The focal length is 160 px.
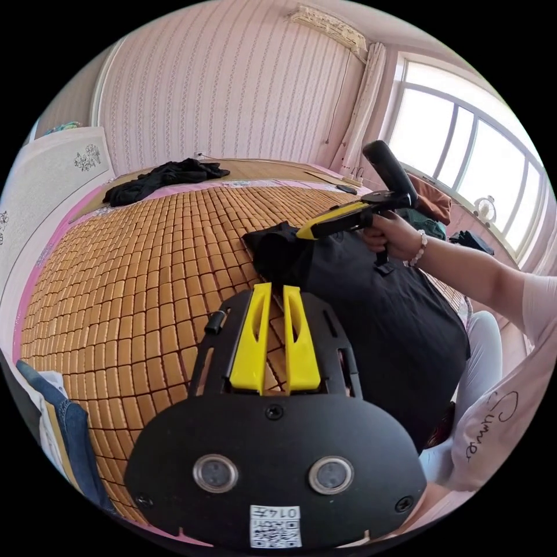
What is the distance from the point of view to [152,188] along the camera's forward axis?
1.872ft

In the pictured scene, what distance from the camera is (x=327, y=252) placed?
0.406m

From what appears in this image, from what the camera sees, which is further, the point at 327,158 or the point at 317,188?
the point at 327,158

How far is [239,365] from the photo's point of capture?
0.217ft

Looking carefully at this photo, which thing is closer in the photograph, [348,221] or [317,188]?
[348,221]

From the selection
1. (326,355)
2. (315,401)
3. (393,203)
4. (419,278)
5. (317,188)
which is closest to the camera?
(315,401)

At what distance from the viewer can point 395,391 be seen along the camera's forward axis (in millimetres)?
195

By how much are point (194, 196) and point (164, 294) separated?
510mm

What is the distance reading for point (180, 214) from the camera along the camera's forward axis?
1.453 ft

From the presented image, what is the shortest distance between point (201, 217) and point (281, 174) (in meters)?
0.894

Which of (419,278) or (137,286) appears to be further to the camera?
(419,278)

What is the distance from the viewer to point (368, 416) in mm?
41

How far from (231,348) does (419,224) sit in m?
0.969

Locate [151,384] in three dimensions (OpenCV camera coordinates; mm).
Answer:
(-170, 131, 147)

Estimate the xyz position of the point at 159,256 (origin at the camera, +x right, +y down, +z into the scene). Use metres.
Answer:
(-0.273, -0.062, 0.306)

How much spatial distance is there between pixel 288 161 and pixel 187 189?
1.789m

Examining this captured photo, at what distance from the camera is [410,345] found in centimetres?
25.3

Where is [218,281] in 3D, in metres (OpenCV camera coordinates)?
(-0.116, -0.004, 0.289)

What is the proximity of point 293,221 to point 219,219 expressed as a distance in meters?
0.233

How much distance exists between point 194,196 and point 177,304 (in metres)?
0.531

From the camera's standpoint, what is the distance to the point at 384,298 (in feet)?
1.072

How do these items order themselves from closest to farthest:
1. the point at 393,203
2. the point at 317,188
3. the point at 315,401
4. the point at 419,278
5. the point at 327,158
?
the point at 315,401 → the point at 393,203 → the point at 419,278 → the point at 317,188 → the point at 327,158

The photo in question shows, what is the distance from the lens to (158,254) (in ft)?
1.010
